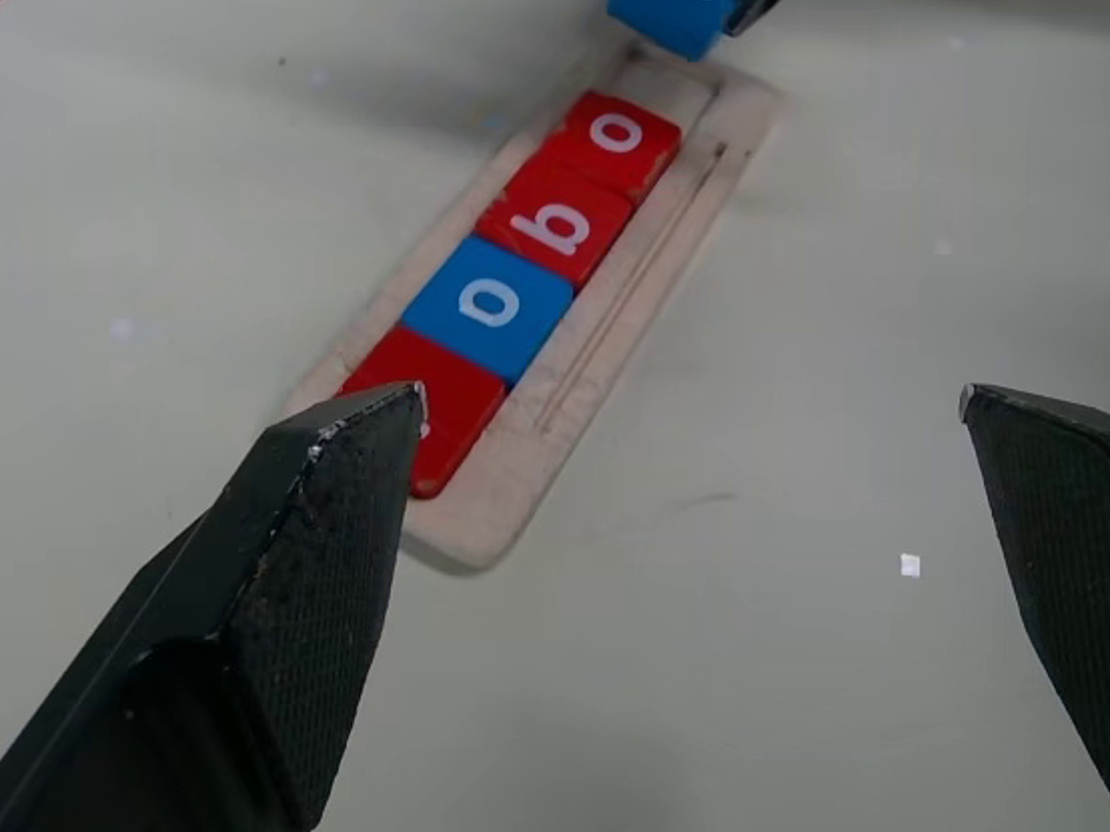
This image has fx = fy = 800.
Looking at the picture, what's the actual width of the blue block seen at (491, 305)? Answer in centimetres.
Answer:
3.1 centimetres
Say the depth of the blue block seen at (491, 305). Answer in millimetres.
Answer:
187 millimetres
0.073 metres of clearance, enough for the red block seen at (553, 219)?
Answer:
Yes
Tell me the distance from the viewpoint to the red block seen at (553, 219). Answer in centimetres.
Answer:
20.2 centimetres
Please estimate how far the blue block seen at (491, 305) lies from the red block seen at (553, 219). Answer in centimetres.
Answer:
3.1 centimetres
